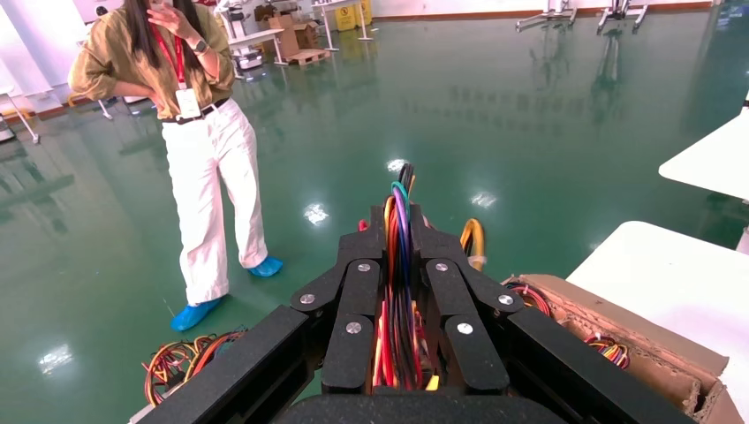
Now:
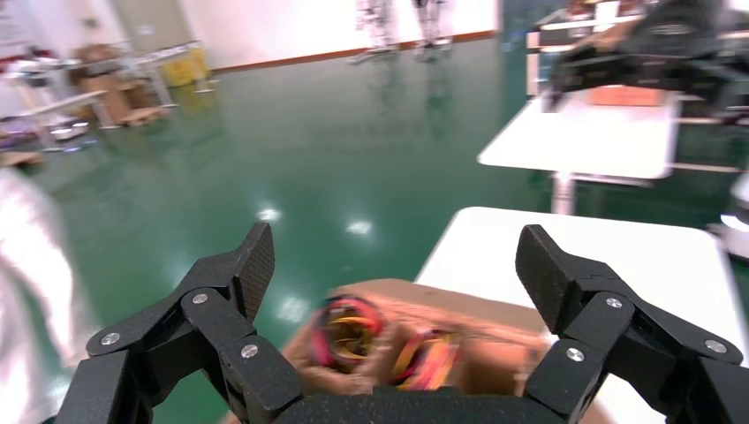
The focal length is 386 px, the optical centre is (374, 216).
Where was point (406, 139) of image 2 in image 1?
[563, 121]
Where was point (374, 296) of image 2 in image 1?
[545, 289]
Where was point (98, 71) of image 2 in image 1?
[281, 10]
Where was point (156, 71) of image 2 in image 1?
[326, 15]
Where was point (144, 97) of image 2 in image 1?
[313, 39]
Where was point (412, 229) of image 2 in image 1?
[550, 219]
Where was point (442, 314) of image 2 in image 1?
[612, 325]
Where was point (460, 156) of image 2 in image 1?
[622, 152]
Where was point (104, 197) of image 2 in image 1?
[271, 127]
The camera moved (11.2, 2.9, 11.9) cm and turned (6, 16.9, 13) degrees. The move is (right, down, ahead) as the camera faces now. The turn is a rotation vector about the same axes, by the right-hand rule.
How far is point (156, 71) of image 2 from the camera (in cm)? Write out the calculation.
Match in image 1: (326, 15)
Lens distortion: small
Corrected for the turn = (326, 15) rotated by (-6, -16.9, -13) degrees = (165, 76)
Disparity in x = 165 − 156 = 9 px, too small to triangulate
Depth by eye ≈ 703.5 cm
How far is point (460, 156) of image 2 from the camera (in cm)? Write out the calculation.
Match in image 1: (622, 152)
Lens distortion: small
Corrected for the turn = (622, 152) rotated by (-6, -16.9, -13) degrees = (469, 163)
Disparity in x = 469 − 460 = 9 px, too small to triangulate
Depth by eye ≈ 299.3 cm
